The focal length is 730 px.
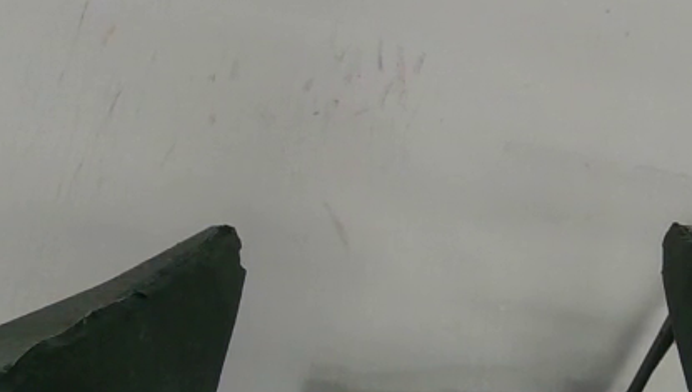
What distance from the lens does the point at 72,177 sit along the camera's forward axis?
0.364 m

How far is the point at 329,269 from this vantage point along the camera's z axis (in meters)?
0.347

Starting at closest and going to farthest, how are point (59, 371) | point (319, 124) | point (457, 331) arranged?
point (59, 371)
point (457, 331)
point (319, 124)

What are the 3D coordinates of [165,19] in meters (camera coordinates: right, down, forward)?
(-0.092, -0.092, 0.383)

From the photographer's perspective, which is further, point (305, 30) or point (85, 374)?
point (305, 30)

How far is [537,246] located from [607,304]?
0.044m

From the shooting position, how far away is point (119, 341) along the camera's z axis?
9.9cm

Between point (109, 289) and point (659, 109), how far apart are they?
1.056 ft

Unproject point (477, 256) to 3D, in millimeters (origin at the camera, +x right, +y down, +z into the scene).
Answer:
(65, 29, 343)

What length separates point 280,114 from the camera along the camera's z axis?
36.7 cm

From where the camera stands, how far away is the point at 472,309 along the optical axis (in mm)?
338

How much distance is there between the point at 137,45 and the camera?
1.246 ft

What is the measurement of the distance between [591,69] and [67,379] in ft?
1.090

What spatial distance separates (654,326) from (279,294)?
0.593 feet

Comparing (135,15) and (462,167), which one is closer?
(462,167)

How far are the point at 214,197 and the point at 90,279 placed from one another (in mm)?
66

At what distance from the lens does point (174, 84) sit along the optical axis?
374 mm

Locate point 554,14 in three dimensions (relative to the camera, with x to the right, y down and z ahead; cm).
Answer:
(11.4, -9.9, 37.2)

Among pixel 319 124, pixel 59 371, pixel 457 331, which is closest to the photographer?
pixel 59 371

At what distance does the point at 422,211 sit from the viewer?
35.0cm

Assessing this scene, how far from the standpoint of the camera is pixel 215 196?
35.8 cm

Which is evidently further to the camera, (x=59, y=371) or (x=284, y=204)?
(x=284, y=204)

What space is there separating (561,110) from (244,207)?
0.167m
